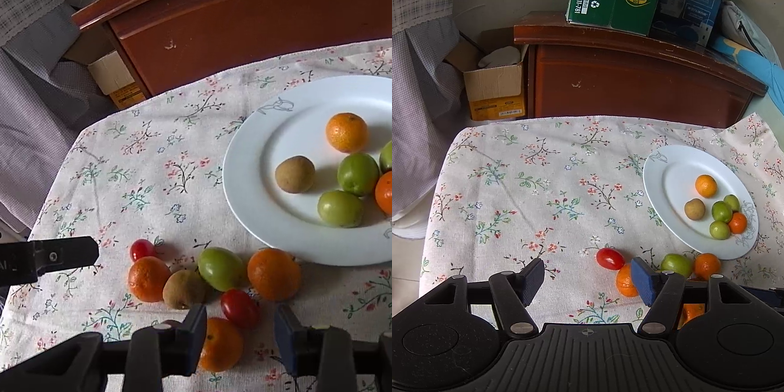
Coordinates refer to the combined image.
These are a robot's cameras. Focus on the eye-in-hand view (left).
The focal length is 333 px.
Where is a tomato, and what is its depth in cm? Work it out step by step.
Pixel: (240, 308)
Opposite edges: (222, 294), (257, 322)
Apparent span = √((257 − 222)² + (322 − 294)²) = 45 px
Real span ≈ 2.8 cm
Depth = focal length × real span / apparent span = 333 × 2.8 / 45 = 20.7 cm
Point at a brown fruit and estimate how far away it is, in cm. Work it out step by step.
Pixel: (183, 288)
Opposite edges: (163, 290), (206, 290)
Apparent span = 206 − 163 = 43 px
Real span ≈ 2.9 cm
Depth = focal length × real span / apparent span = 333 × 2.9 / 43 = 22.5 cm
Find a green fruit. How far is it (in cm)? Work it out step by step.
Pixel: (221, 267)
Opposite edges: (201, 251), (243, 287)
Apparent span = √((243 − 201)² + (287 − 251)²) = 55 px
Real span ≈ 3.7 cm
Depth = focal length × real span / apparent span = 333 × 3.7 / 55 = 22.4 cm
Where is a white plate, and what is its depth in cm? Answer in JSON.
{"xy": [243, 183], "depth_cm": 25.6}
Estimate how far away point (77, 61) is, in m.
0.499
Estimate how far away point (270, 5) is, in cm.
29.8
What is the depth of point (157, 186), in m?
0.311
